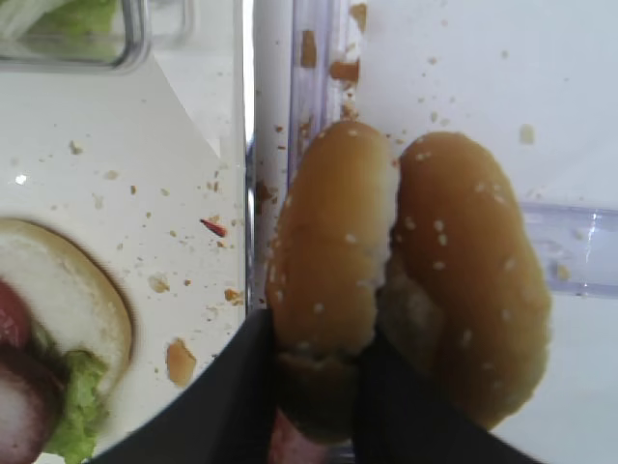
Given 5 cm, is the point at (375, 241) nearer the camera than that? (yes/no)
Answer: no
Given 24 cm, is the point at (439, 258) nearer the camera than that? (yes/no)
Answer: yes
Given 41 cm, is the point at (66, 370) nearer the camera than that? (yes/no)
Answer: yes
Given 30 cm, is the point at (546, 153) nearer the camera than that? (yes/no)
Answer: yes
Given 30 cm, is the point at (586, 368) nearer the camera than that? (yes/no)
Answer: yes
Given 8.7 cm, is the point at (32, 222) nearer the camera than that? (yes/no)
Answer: no
